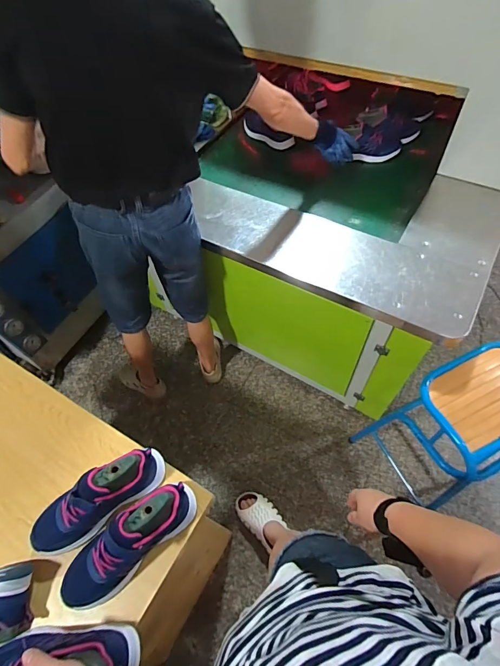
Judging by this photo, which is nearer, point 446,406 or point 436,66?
point 446,406

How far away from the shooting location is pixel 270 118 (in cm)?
90.6

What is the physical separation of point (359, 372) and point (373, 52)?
3.239 ft

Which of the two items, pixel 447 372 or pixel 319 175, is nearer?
pixel 447 372

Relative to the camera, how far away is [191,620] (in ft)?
3.843

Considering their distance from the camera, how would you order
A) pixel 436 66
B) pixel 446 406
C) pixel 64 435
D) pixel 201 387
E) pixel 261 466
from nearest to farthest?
pixel 64 435 → pixel 446 406 → pixel 436 66 → pixel 261 466 → pixel 201 387

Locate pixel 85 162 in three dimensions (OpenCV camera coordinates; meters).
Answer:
(-0.349, -0.362, 0.778)

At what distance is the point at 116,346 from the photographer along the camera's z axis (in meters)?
1.741

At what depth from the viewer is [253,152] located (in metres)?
1.525

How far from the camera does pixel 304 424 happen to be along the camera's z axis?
1508 mm

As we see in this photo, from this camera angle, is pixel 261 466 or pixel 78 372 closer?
pixel 261 466

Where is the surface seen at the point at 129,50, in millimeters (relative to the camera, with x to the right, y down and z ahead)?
(-228, -533, 692)

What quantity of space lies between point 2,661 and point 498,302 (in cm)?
203.4

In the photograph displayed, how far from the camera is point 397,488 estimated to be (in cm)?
134.3

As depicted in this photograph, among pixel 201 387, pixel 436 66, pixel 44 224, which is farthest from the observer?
pixel 201 387

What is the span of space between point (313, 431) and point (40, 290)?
118.3 cm

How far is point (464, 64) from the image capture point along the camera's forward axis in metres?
0.999

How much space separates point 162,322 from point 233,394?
53.7 cm

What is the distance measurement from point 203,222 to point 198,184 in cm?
17.0

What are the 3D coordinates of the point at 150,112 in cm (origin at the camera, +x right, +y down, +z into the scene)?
(-20.6, -45.7, 76.2)

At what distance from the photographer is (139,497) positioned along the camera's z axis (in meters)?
0.655

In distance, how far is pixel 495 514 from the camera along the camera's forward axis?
4.231 feet

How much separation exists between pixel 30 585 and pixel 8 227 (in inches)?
41.65
